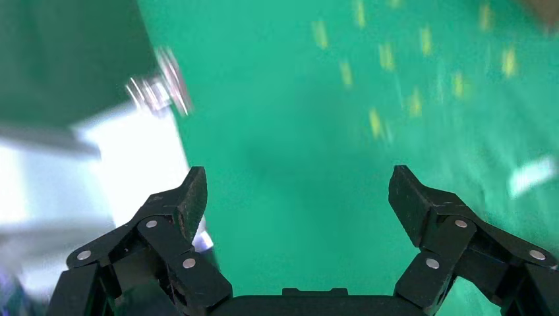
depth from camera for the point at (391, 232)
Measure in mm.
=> 253 millimeters
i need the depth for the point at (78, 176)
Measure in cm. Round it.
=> 28 centimeters
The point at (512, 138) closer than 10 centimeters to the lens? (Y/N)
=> N
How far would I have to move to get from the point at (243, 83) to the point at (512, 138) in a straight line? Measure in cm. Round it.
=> 26 centimeters
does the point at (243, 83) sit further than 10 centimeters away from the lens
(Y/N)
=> Y
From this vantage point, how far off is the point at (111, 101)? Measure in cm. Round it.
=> 29 centimeters
